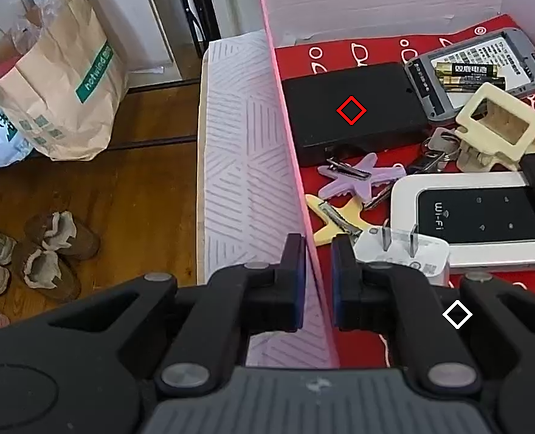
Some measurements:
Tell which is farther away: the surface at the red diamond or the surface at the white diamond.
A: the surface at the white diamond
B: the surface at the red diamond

B

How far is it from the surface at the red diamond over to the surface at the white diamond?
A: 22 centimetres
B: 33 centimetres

A

